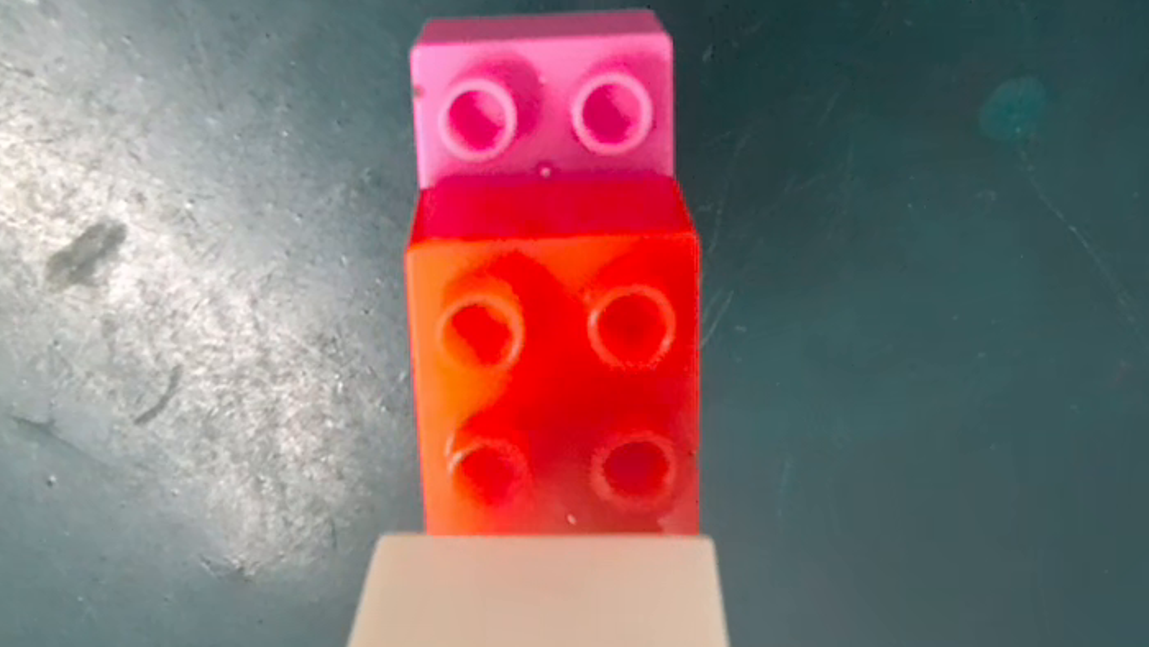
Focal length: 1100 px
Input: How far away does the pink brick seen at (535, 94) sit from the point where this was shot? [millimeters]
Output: 135 mm or so.
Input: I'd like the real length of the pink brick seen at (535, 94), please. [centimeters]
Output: Estimated 3.2 cm.
